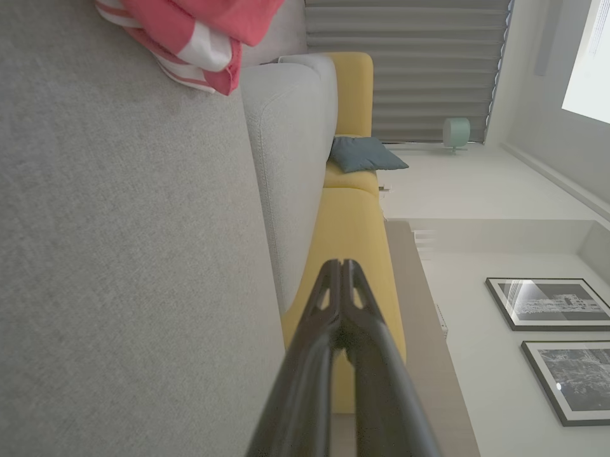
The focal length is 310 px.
[request] How far is the garment near 200,39 from where the picture was taken?
[reply] about 17 cm
[request] How far is the point at 521,249 from where the picture was taken?
[reply] about 209 cm
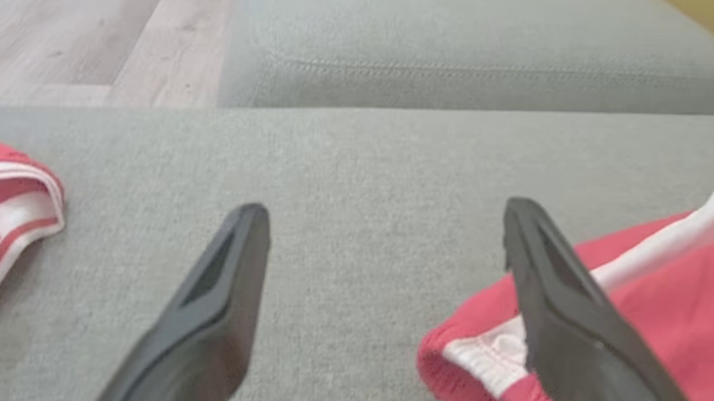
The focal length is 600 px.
[request] How far is the point at 573,327 from where the picture was taken?
[reply] about 8 cm
[request] How far is the point at 217,265 from where the picture was taken?
[reply] about 9 cm
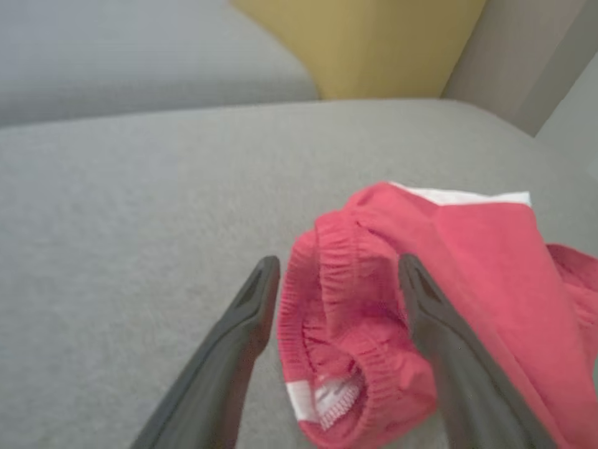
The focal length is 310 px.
[request] How far is the garment near 343,312 from where the picture was taken?
[reply] about 13 cm
[request] How far is the point at 162,130 from where the picture was taken?
[reply] about 31 cm
